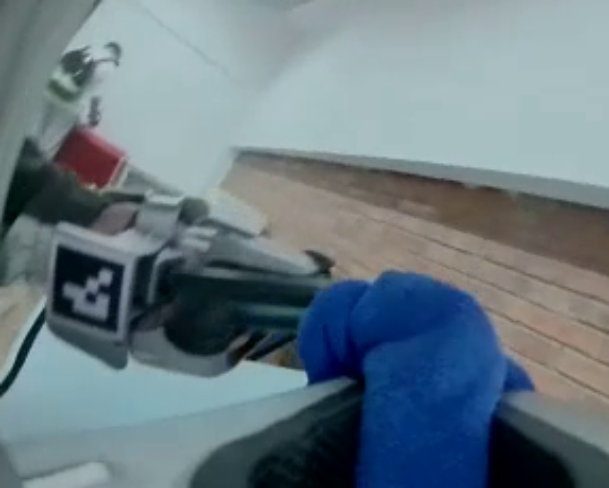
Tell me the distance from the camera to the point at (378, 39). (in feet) The distance between the camera and the point at (378, 39) comes out to 5.5 feet.
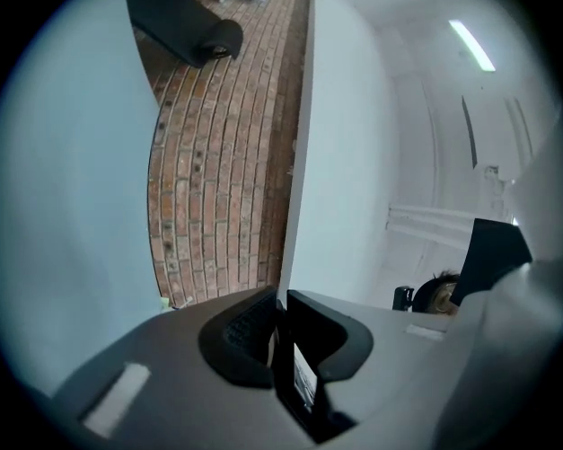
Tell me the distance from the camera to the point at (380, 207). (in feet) The distance between the camera and the point at (380, 207) comes out to 3.9 feet.
